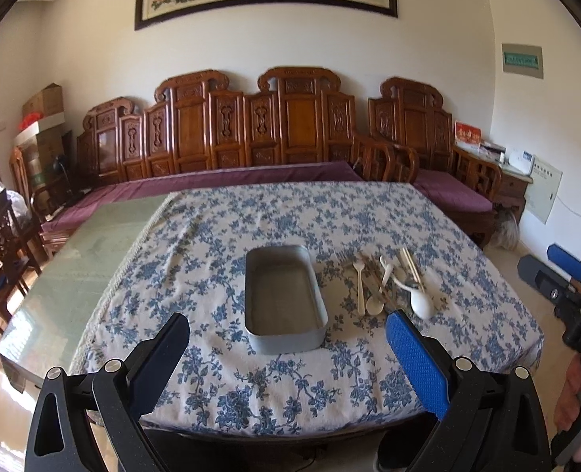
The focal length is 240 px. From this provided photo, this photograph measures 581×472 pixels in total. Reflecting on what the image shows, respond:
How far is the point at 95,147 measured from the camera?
1336 mm

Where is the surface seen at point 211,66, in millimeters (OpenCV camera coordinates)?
(-508, -1118, 1255)

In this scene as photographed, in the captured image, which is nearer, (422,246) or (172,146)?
(422,246)

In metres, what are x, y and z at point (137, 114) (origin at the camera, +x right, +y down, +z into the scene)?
(-1.070, -0.870, 1.310)

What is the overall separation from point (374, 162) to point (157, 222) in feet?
3.350

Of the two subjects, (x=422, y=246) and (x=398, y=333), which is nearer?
(x=398, y=333)

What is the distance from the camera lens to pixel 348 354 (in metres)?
0.342

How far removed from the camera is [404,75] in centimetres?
132.1

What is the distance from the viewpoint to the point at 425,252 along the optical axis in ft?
1.818

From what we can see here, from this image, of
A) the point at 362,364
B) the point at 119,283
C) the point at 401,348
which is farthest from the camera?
the point at 119,283

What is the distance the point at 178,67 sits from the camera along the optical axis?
1224 millimetres

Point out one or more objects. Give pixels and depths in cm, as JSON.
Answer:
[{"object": "blue-flowered tablecloth", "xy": [249, 229], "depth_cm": 64.8}, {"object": "empty grey metal tin", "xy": [284, 299], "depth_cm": 44.3}]

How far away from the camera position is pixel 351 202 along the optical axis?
785 mm

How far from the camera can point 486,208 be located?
1.057 metres

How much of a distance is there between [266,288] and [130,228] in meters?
0.532

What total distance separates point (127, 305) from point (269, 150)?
1.280 m

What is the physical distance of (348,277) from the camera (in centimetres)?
49.2

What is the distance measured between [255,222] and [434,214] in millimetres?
595
